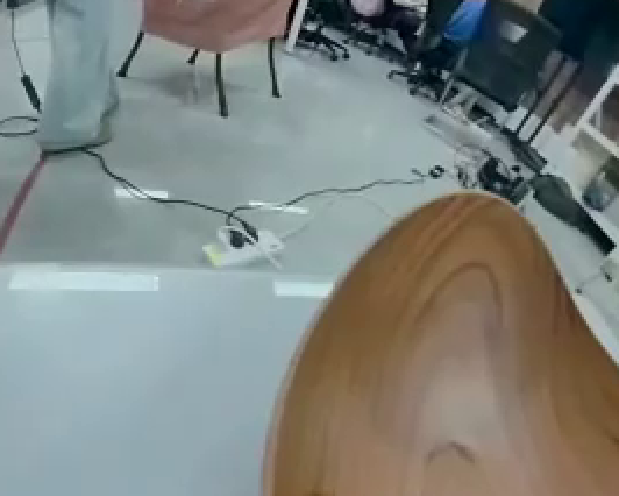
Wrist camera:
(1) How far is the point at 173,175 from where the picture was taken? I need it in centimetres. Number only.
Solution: 102.5
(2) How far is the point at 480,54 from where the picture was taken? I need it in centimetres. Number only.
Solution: 200.7
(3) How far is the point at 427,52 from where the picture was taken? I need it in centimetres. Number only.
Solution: 298.2
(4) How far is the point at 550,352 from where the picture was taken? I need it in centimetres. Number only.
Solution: 17.2
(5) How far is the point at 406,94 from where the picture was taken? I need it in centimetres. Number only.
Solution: 297.0
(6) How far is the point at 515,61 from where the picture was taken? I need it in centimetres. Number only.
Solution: 192.9
